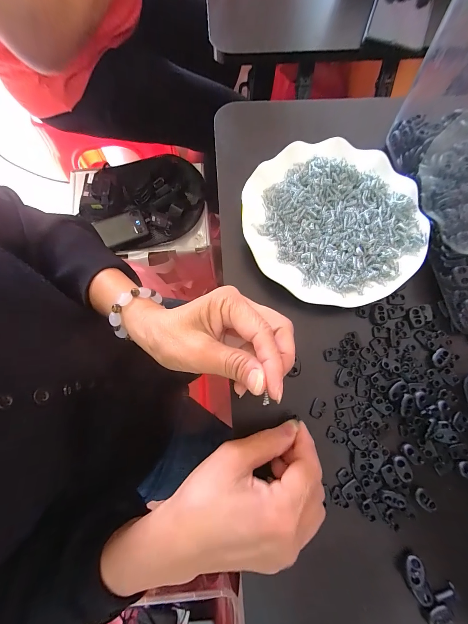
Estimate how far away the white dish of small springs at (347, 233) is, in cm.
26.8
